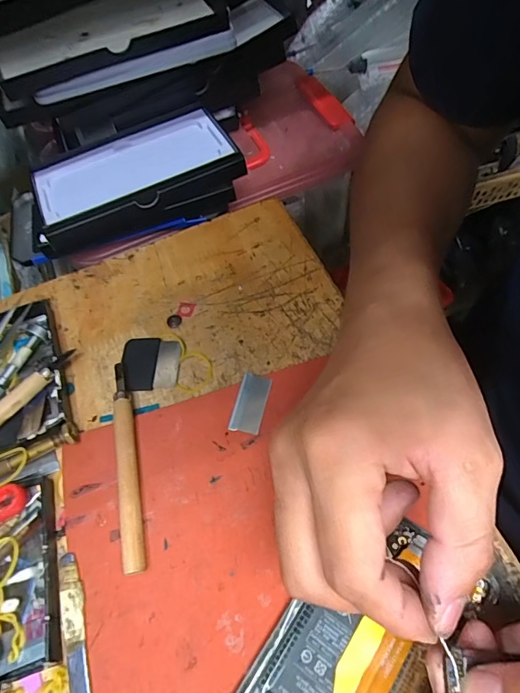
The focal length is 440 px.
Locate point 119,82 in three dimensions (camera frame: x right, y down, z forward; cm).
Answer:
(-11.5, -21.6, 36.5)

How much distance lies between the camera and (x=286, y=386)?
0.907 ft

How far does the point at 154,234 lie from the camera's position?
392 millimetres

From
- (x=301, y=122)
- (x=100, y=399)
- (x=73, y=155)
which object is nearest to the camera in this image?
(x=100, y=399)

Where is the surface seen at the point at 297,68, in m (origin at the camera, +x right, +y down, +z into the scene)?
(0.040, -0.296, 0.479)

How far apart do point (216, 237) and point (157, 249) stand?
4.8 centimetres

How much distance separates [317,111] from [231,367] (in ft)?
1.03

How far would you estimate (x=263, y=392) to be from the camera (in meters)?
0.28

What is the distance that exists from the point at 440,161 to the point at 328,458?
22.1 centimetres

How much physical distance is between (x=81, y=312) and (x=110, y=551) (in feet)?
0.56

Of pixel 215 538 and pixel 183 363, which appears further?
pixel 183 363

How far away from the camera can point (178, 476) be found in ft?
0.83

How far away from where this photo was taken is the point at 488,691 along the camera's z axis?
14.7 centimetres

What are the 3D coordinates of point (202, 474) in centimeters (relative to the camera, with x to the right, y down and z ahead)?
(-3.3, 7.4, 25.4)

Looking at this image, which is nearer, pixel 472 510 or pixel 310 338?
pixel 472 510

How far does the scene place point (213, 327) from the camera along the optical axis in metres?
0.31

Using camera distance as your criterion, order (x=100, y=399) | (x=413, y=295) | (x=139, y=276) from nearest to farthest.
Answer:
(x=413, y=295), (x=100, y=399), (x=139, y=276)

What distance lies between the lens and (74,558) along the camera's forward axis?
0.773 feet

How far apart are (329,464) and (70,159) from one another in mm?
363

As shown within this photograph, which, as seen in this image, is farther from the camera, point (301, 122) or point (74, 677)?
point (301, 122)

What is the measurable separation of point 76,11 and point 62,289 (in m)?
0.23

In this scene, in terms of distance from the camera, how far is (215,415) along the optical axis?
0.891ft

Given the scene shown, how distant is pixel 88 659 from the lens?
0.21 m
